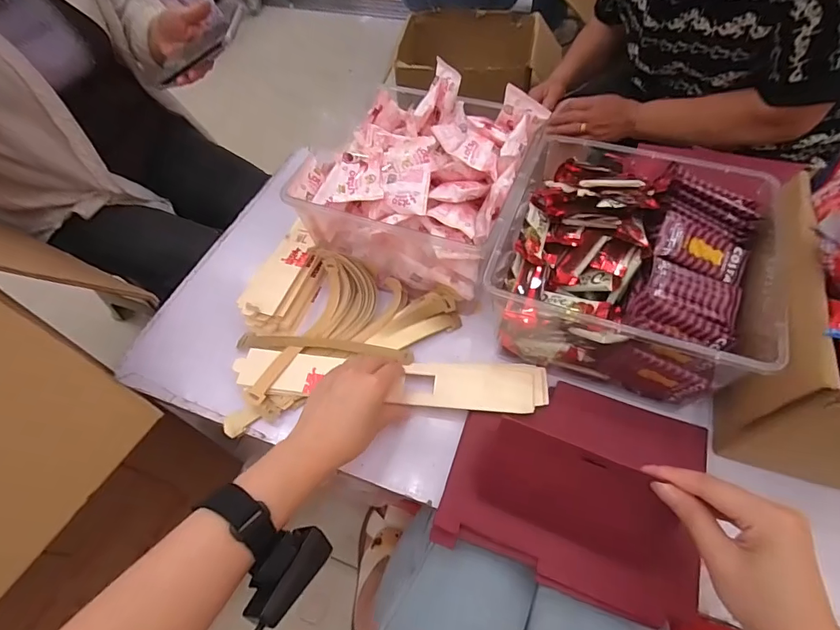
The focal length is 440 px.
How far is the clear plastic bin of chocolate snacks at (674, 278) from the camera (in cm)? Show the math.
Opposite edges: (485, 268), (782, 270)
Actual size ≈ 33.0 cm
Apparent size = sqrt((782 - 485)^2 + (270 - 268)^2) = 297 px
Depth = focal length * actual size / apparent size = 440 * 33.0 / 297 = 48.9 cm
